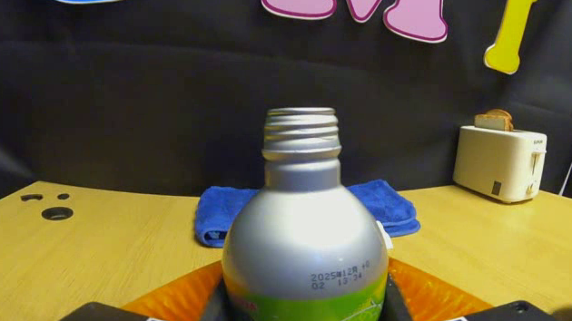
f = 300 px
When the surface at (325, 15) and the surface at (476, 258) are compared by camera distance, the farther is the surface at (325, 15).
Comparing the surface at (331, 219) and the surface at (297, 59), the smaller distance from the camera belongs to the surface at (331, 219).
The distance from the surface at (547, 146) to the surface at (261, 300) is 95.5cm.
The range from the camera to the surface at (547, 146) is 62.1cm.
Between the surface at (146, 130) and the surface at (261, 300), the object deeper in the scene is the surface at (146, 130).
Measured point to point, the surface at (146, 130) and the surface at (476, 258) are 49.4cm apart.
